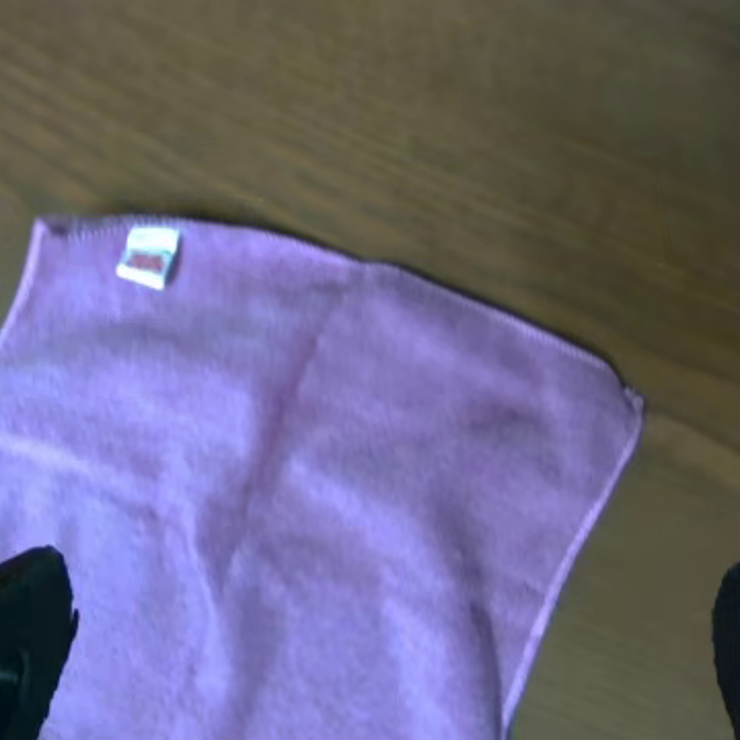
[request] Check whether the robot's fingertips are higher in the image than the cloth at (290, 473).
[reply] no
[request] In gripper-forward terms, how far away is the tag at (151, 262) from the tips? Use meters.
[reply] ~0.222 m
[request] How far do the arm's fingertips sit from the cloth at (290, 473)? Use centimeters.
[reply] ~20.6 cm
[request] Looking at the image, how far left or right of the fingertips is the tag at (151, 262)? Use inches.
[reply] left 4.3 in
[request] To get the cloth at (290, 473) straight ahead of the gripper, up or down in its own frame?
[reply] down
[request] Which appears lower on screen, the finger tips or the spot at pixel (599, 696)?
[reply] the spot at pixel (599, 696)
